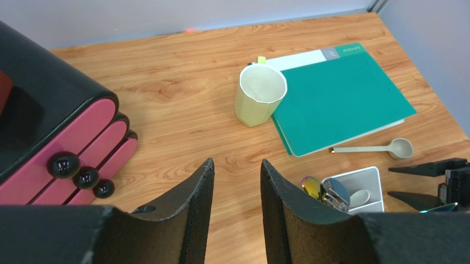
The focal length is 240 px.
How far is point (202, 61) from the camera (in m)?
0.54
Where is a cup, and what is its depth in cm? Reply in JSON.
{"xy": [261, 90], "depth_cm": 47.2}
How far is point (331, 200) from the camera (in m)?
0.29
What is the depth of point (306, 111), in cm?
50.8
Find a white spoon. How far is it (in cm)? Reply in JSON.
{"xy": [398, 149], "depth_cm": 52.0}
